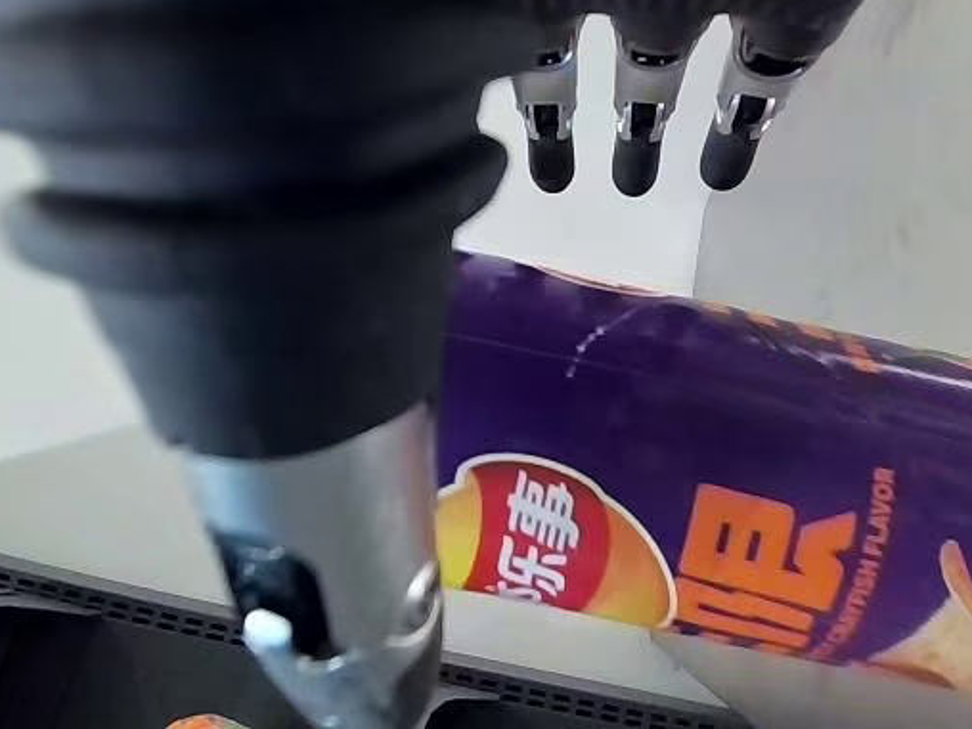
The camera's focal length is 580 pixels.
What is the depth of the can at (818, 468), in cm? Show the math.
Real span: about 6.4 cm
Opposite edges: (782, 653), (845, 334)
Apparent span = sqrt((845 - 782)^2 + (653 - 334)^2) = 325 px
Distance from the camera = focal length * real span / apparent span = 580 * 6.4 / 325 = 11.4 cm
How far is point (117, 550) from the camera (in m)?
0.657
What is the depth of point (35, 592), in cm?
61.7
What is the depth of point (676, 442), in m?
0.106
